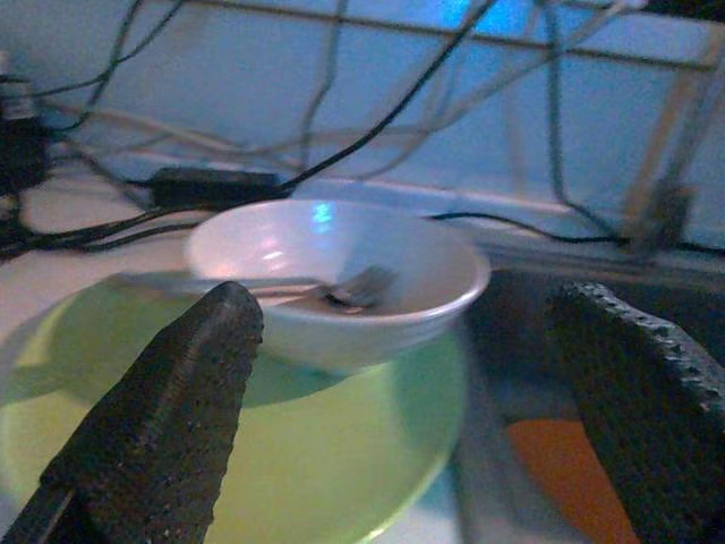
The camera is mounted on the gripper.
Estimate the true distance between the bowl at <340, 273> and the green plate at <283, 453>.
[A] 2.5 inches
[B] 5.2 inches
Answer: [B] 5.2 inches
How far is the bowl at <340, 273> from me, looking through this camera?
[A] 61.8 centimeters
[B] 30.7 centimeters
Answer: [B] 30.7 centimeters
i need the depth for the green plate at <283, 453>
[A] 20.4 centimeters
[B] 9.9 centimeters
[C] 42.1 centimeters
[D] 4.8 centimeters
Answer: [A] 20.4 centimeters
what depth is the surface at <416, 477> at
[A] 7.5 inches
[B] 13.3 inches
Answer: [A] 7.5 inches
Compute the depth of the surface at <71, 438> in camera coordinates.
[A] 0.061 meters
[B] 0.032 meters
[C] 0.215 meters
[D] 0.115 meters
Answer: [A] 0.061 meters
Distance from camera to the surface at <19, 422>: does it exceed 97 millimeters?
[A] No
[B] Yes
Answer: [B] Yes
